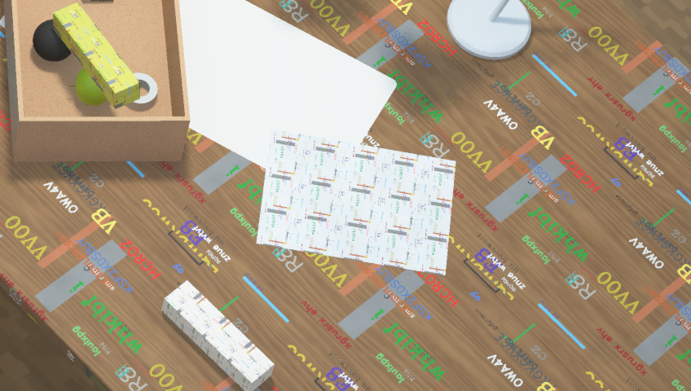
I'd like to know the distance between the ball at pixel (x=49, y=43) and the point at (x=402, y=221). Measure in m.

0.61 metres

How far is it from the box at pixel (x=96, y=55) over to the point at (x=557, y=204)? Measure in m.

0.77 metres

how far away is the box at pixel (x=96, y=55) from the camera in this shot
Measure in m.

4.68 metres

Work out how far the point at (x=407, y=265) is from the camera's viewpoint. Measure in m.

4.74 metres

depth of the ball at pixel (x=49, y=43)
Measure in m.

4.76 metres

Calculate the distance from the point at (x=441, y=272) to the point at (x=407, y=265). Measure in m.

0.05 metres

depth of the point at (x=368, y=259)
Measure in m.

4.73 metres

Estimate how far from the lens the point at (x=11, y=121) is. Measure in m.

4.75 metres

